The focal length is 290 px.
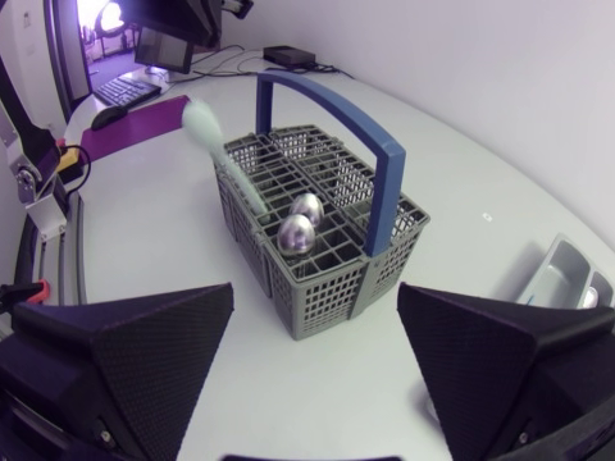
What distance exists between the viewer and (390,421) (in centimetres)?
23.2

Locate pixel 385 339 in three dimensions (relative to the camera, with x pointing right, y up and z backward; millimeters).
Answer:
(84, -121, -296)

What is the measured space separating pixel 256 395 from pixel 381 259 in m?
0.177

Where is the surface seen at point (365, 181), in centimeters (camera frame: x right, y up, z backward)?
(6.1, 5.2, -30.0)

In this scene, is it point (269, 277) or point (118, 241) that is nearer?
point (269, 277)

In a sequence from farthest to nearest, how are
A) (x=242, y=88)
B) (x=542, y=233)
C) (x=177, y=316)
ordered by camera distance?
(x=242, y=88)
(x=542, y=233)
(x=177, y=316)

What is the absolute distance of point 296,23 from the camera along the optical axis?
106.5cm

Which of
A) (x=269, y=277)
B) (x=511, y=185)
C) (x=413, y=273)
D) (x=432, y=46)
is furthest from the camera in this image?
(x=432, y=46)

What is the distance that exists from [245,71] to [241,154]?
33.31 inches

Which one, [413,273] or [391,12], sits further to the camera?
[391,12]

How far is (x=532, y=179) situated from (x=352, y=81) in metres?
0.678

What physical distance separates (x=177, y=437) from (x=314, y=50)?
128.0 cm

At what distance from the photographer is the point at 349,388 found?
0.258m

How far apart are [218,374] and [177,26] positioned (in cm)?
29.5

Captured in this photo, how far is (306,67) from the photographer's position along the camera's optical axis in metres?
0.990

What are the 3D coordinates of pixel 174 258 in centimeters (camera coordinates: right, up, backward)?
(-17.8, -3.8, -36.2)

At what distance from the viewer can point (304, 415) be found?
0.780 ft

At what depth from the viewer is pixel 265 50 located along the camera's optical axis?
3.506 ft

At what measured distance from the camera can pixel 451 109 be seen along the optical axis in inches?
26.96

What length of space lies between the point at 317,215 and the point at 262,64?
1.081 meters

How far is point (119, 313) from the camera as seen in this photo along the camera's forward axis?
0.051m

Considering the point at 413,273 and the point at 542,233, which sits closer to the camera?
the point at 413,273

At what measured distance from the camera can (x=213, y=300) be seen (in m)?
0.090
